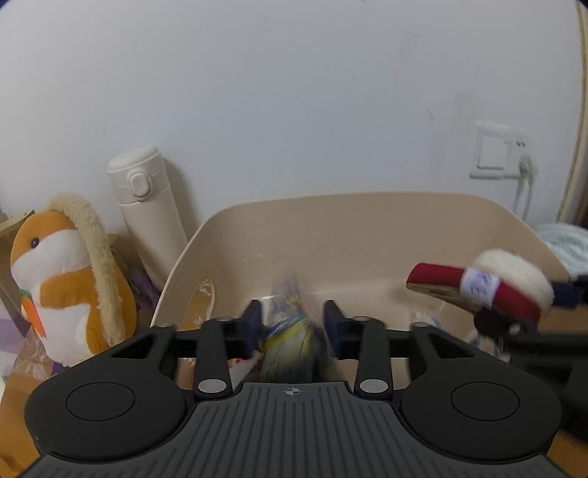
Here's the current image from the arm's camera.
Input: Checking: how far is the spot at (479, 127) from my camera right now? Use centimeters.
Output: roughly 30.1 cm
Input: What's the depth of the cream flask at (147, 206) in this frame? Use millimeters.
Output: roughly 237 mm
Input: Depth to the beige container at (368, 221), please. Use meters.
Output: roughly 0.251 m
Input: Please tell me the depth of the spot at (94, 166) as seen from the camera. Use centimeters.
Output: roughly 26.6 cm
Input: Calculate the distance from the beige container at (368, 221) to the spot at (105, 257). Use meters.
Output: roughly 0.231 m
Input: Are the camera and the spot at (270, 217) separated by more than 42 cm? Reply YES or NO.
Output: NO
